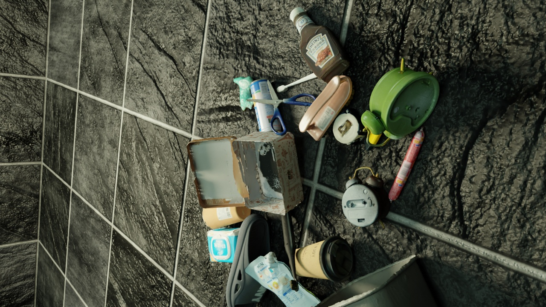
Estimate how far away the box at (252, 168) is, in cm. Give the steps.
Edges: (192, 171), (299, 171)
True size ≈ 25.6 cm
Size in pixels = 299 - 192 = 107 px
Focal length ≈ 390 px
Depth = focal length × true size / size in pixels = 390 × 25.6 / 107 = 93.3 cm
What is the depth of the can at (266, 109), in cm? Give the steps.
Edges: (257, 79), (272, 130)
True size ≈ 13.0 cm
Size in pixels = √((272 - 257)² + (130 - 79)²) = 53 px
Depth = focal length × true size / size in pixels = 390 × 13.0 / 53 = 95.7 cm
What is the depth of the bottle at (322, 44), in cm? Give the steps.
Edges: (295, 7), (337, 75)
True size ≈ 17.2 cm
Size in pixels = √((337 - 295)² + (75 - 7)²) = 80 px
Depth = focal length × true size / size in pixels = 390 × 17.2 / 80 = 83.8 cm
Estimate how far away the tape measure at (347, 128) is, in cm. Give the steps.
Edges: (342, 112), (352, 143)
True size ≈ 6.7 cm
Size in pixels = √((352 - 342)² + (143 - 112)²) = 33 px
Depth = focal length × true size / size in pixels = 390 × 6.7 / 33 = 79.2 cm
